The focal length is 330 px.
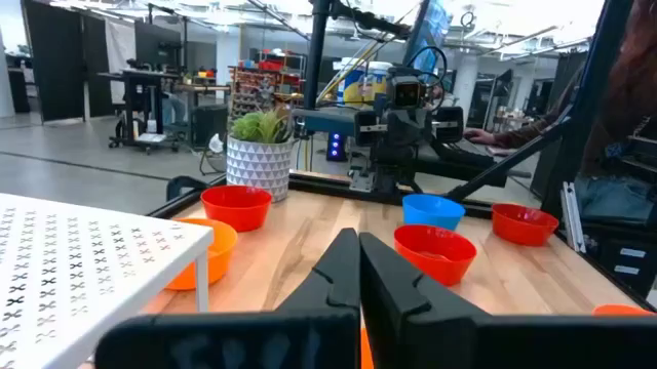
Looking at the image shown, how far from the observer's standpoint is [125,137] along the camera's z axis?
11.892ft

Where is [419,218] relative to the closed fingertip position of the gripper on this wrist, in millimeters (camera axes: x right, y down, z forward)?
(174, 46, 586)

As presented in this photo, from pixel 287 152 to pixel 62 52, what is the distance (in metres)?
4.389

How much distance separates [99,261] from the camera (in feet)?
0.633

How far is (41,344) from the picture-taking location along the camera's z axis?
13.6 centimetres

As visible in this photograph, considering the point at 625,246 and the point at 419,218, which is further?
the point at 625,246

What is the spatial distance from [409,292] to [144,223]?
23.8cm

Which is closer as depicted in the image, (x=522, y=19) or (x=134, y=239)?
(x=134, y=239)

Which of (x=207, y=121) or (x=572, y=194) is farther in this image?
(x=207, y=121)

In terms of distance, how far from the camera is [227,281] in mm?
488

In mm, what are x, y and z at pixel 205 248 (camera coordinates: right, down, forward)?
(-93, 45, 247)

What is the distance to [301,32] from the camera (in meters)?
4.311

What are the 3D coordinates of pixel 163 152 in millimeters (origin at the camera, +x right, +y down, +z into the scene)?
(-1667, -352, 3292)

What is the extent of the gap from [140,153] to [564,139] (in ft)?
11.167

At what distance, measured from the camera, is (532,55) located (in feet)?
13.245

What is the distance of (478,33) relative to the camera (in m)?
4.092

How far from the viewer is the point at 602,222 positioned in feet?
2.891

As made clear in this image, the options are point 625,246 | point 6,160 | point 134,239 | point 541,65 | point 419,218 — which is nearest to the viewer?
point 134,239

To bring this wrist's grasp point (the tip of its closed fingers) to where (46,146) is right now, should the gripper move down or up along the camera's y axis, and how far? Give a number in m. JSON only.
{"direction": "up", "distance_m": 0.411}

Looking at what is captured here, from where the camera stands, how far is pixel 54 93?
12.152ft

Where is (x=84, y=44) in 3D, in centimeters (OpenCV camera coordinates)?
(-293.5, -170.4, 391.2)

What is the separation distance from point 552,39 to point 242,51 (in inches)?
153.42

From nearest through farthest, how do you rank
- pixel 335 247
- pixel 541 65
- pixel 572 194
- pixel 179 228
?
1. pixel 335 247
2. pixel 179 228
3. pixel 572 194
4. pixel 541 65

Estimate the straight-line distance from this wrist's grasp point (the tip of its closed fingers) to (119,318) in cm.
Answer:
13.4

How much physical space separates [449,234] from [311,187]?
41.0 cm

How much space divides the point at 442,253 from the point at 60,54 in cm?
475.1

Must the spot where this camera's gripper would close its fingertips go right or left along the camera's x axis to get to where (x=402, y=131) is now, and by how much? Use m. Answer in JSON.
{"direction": "right", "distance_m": 0.141}
